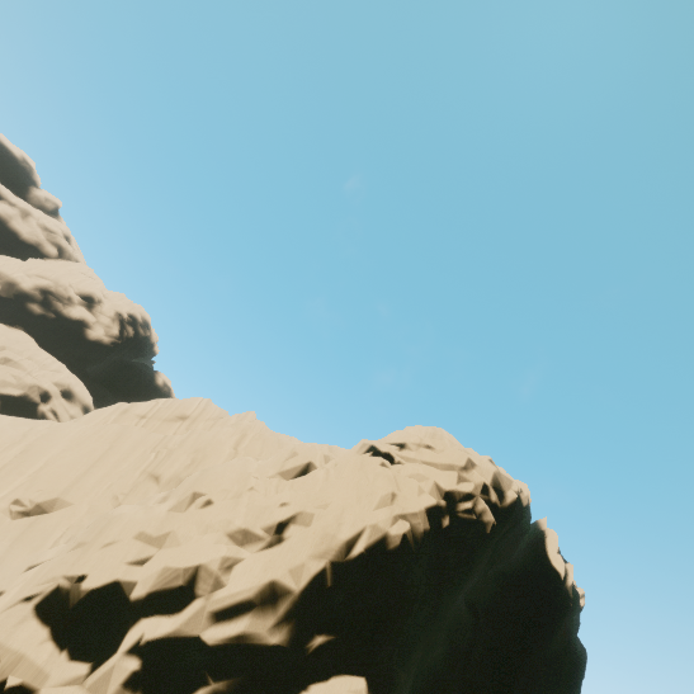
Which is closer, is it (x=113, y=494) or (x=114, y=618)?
(x=114, y=618)

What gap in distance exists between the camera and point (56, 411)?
6345 centimetres

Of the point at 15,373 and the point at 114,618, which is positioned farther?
the point at 15,373

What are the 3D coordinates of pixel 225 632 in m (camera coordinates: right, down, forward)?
(-3.38, 7.92, 11.52)

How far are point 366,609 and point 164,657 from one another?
18.9 ft

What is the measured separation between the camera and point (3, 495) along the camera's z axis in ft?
65.2

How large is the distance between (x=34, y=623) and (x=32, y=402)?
61980 millimetres

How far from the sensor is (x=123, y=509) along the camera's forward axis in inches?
607

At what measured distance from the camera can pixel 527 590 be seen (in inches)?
716

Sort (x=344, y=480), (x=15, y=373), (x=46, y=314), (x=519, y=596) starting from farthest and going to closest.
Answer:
(x=46, y=314) > (x=15, y=373) > (x=519, y=596) > (x=344, y=480)

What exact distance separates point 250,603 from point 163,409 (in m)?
25.9

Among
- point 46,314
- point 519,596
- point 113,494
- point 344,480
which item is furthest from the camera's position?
point 46,314

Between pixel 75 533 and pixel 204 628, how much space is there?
35.9 feet

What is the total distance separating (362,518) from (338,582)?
1916mm

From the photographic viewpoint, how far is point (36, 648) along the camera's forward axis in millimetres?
11731

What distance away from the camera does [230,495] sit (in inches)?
592

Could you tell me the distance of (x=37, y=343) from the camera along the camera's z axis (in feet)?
247

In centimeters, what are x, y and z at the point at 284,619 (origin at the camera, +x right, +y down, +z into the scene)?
(-176, 773, 1175)

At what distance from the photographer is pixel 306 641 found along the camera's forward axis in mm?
11631

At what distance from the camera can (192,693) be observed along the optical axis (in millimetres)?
11072

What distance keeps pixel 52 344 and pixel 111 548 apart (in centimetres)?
8275

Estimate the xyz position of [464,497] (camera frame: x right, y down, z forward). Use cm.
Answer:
(477, 610, 1660)

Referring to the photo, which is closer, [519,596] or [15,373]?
[519,596]
